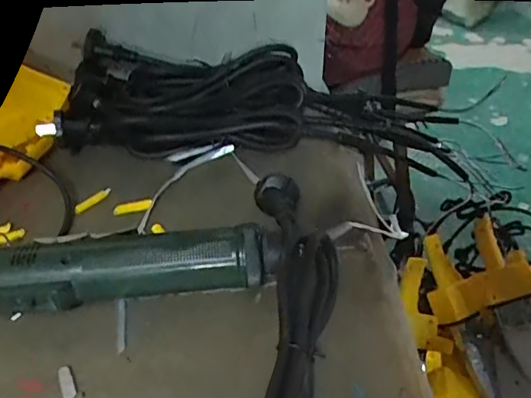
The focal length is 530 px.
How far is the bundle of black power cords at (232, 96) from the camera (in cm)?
51.6
